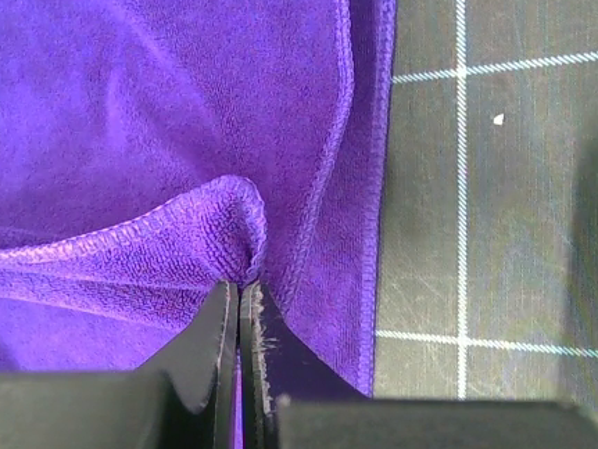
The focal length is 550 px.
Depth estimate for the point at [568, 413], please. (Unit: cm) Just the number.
3.5
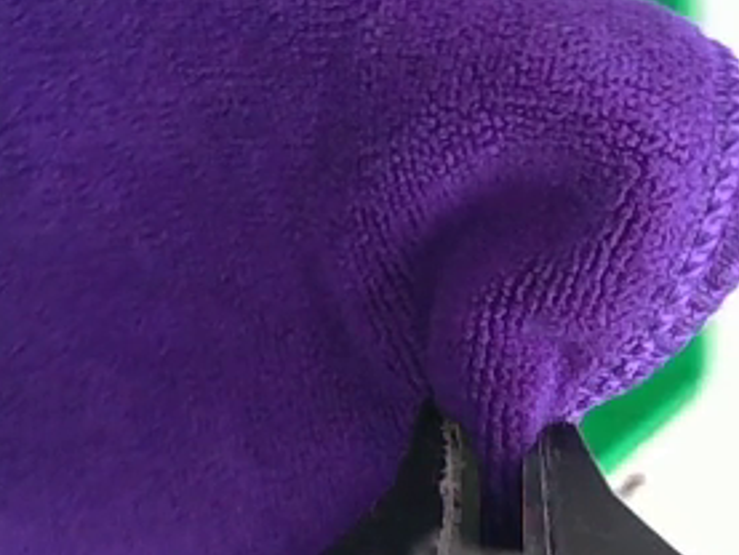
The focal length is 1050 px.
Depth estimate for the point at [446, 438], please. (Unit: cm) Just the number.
12.4
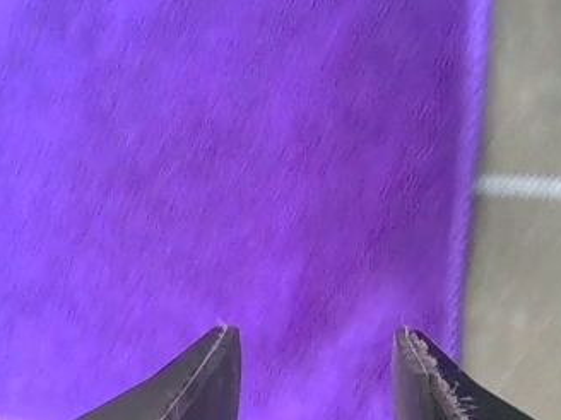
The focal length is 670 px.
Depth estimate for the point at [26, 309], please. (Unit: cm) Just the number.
23.8
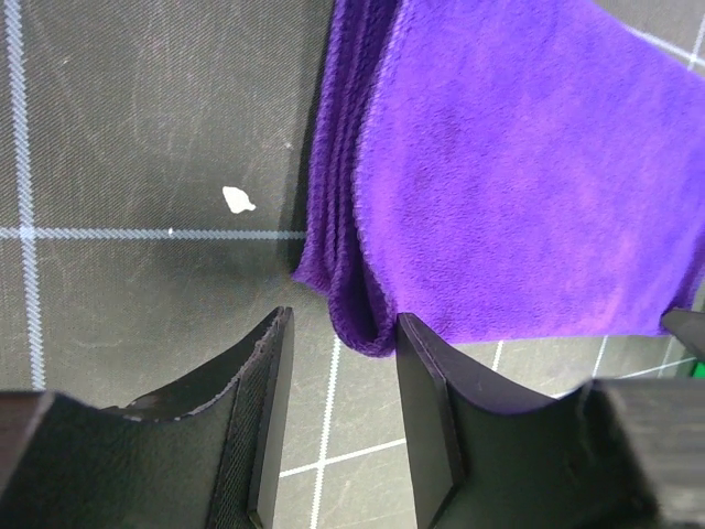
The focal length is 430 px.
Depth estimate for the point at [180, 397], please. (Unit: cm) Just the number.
7.4
